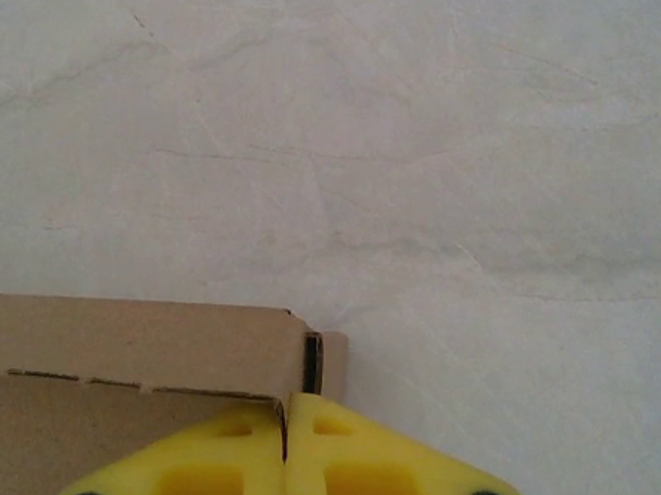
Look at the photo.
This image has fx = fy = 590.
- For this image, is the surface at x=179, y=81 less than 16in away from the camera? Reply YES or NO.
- YES
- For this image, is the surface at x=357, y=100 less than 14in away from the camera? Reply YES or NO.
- YES
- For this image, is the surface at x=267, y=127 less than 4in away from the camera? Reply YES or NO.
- NO
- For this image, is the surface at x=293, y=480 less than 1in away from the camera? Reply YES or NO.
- NO
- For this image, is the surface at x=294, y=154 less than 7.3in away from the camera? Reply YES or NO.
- NO
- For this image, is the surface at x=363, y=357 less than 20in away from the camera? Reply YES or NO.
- YES
